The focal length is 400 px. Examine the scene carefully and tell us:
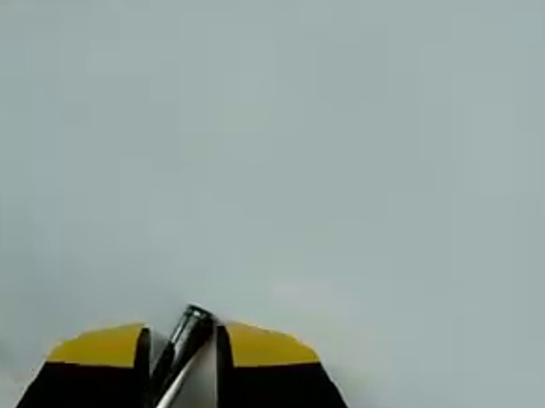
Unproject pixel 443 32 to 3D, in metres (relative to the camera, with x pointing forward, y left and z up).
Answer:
(0.191, -0.100, 0.089)

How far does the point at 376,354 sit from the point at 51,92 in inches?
8.30

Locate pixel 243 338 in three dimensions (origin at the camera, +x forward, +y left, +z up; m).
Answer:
(0.103, 0.006, -0.036)

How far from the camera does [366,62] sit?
0.600ft

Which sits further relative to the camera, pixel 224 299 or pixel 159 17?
pixel 159 17

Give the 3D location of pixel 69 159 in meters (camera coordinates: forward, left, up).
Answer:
(0.169, 0.095, 0.020)

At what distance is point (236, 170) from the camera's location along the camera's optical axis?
15.9 cm

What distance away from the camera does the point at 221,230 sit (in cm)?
14.6

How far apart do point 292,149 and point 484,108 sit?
0.315 feet

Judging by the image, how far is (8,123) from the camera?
18.6cm

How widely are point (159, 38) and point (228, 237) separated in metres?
0.134

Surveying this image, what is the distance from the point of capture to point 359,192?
15.0 centimetres

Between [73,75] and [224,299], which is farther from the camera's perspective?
[73,75]

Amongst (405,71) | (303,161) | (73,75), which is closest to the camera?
(303,161)

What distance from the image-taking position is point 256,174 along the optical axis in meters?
0.157

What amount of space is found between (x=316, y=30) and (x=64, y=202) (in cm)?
15.5

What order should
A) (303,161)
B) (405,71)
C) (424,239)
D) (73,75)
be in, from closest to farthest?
(424,239)
(303,161)
(405,71)
(73,75)

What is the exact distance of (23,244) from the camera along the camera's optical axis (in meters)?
0.147

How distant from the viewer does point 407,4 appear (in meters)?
0.205

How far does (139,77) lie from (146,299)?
12.0 centimetres

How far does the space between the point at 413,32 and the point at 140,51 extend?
155 millimetres

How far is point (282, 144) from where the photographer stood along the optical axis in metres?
0.163

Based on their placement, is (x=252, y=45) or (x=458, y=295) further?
(x=252, y=45)
